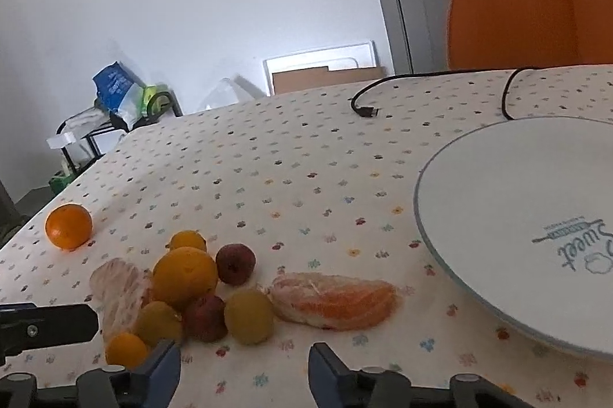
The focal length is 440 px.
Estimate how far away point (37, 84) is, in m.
2.099
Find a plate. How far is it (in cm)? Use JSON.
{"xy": [521, 212], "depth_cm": 22.2}
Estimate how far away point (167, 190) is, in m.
0.406
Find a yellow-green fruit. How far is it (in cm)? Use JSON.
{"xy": [249, 316], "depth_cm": 21.3}
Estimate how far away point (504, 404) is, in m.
0.072
